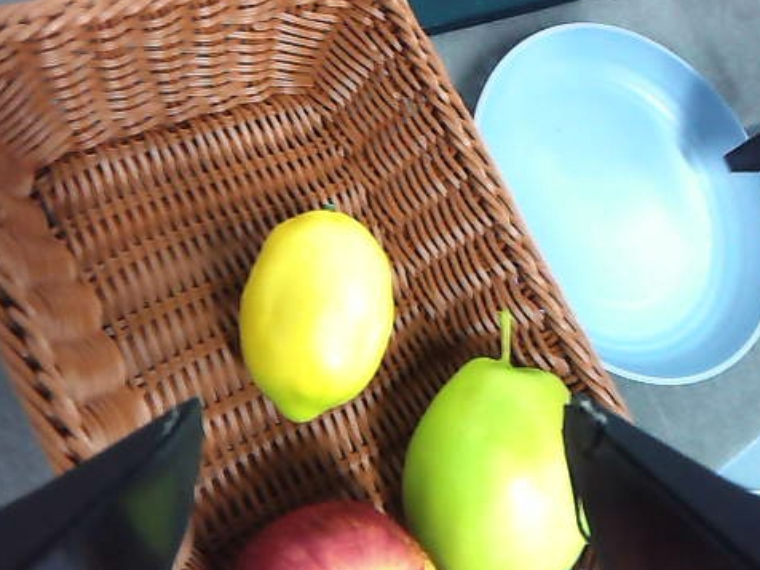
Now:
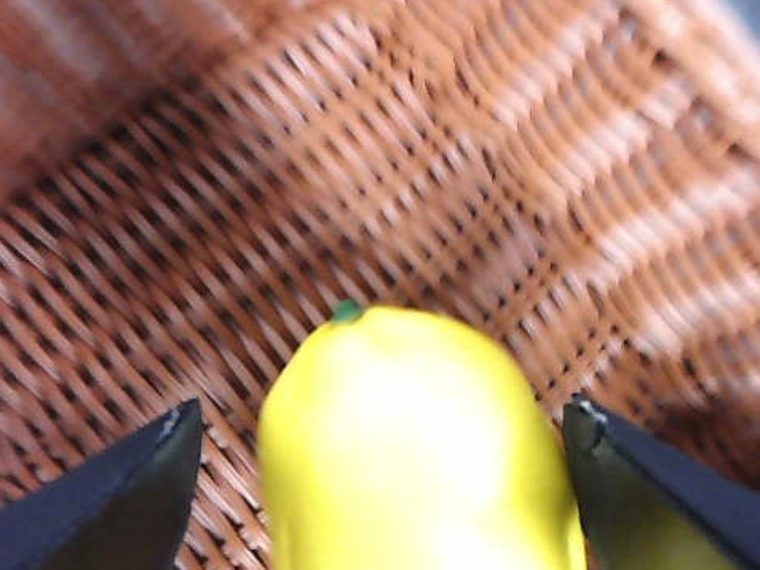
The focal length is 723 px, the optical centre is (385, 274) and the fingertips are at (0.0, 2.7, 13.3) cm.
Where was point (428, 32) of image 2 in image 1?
[353, 125]
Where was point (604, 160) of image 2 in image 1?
[426, 202]
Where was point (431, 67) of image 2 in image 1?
[350, 143]
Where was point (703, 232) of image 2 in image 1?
[464, 244]
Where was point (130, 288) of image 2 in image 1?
[171, 204]
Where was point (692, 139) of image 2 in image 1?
[465, 195]
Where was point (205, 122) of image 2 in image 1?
[230, 134]
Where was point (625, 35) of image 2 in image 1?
[444, 142]
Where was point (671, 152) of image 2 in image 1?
[456, 201]
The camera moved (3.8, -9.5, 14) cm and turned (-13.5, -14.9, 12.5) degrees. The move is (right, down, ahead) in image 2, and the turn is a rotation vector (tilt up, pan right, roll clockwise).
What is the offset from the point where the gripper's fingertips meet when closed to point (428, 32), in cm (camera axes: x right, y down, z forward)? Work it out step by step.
Match in image 1: (353, 125)
Lens distortion: small
Corrected for the turn = (353, 125) rotated by (13.5, 14.9, -12.5) degrees = (493, -79)
Disparity in y = -79 − 32 = -111 px
Pixels from centre = -79 − 274 = -353 px
Depth = (focal length × move down − pixels from centre × move ahead) / disparity = (723 × (-9.5) − (-353) × 14) / (-111) = (-6868.5 − (-4942)) / (-111) = -1926.5 / (-111) = 17.4 cm
Right of the camera = (x − centre x) × depth / focal length = (428 − 385) × 17.4 / 723 = 1.0 cm
Down from the camera = (y − centre y) × depth / focal length = (32 − 274) × 17.4 / 723 = -5.8 cm
Offset = (right, down, depth) − fingertips = (1.0, -5.8, 17.4) − (0.0, 2.7, 13.3) = (1.0, -8.5, 4.1) cm
Between the fingers? no
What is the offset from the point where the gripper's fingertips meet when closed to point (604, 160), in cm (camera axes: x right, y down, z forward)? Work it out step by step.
Match in image 1: (426, 202)
Lens distortion: small
Corrected for the turn = (426, 202) rotated by (13.5, 14.9, -12.5) degrees = (590, -15)
Disparity in y = -15 − 160 = -175 px
Pixels from centre = -15 − 274 = -289 px
Depth = (focal length × move down − pixels from centre × move ahead) / disparity = (723 × (-9.5) − (-289) × 14) / (-175) = (-6868.5 − (-4046)) / (-175) = -2822.5 / (-175) = 16.1 cm
Right of the camera = (x − centre x) × depth / focal length = (604 − 385) × 16.1 / 723 = 4.9 cm
Down from the camera = (y − centre y) × depth / focal length = (160 − 274) × 16.1 / 723 = -2.5 cm
Offset = (right, down, depth) − fingertips = (4.9, -2.5, 16.1) − (0.0, 2.7, 13.3) = (4.9, -5.2, 2.8) cm
Between the fingers? no
